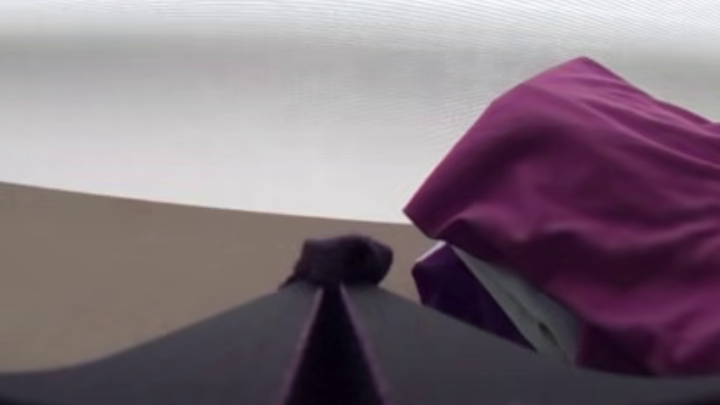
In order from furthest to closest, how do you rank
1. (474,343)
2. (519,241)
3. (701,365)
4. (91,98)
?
1. (91,98)
2. (519,241)
3. (701,365)
4. (474,343)

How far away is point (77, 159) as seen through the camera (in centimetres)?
67.6

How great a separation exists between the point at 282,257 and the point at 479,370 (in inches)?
18.62

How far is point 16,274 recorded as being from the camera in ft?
1.607

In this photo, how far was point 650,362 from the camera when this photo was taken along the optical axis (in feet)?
0.803

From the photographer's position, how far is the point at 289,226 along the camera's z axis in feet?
1.809

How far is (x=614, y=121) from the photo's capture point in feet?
1.018

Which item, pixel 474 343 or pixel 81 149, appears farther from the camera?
pixel 81 149

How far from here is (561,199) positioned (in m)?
0.299

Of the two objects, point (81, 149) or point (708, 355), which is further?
point (81, 149)

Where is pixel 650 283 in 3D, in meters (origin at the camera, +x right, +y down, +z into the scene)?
(0.138, 0.041, 0.262)

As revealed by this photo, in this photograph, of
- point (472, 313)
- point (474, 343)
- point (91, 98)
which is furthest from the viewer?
point (91, 98)

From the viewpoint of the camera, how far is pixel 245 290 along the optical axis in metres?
0.493

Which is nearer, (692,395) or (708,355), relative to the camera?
(692,395)

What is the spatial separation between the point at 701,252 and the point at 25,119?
0.697 metres

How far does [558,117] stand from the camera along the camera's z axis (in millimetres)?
320

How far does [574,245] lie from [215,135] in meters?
0.446

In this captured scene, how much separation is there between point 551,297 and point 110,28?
48.6 centimetres

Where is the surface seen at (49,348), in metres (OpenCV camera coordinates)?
(-0.250, 0.125, 0.435)

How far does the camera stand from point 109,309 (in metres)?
0.470

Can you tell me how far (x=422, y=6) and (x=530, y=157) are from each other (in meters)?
0.251

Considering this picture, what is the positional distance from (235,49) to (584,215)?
15.37 inches

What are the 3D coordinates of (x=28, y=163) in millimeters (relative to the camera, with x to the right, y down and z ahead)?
(-425, -42, 689)
